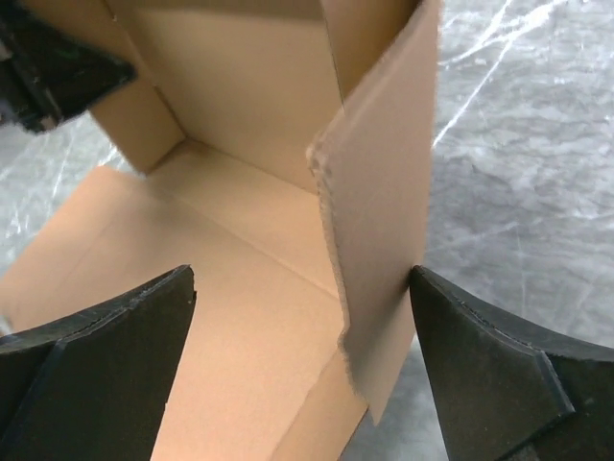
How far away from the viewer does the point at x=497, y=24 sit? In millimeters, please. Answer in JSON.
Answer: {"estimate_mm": 299}
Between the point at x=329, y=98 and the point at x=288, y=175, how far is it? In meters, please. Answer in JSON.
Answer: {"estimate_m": 0.109}
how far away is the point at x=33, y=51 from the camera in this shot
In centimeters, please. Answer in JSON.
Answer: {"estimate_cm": 24.7}
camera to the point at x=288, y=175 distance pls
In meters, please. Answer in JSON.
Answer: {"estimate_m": 0.313}
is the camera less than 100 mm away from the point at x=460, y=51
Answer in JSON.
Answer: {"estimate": false}
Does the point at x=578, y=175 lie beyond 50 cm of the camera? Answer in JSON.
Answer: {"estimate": false}
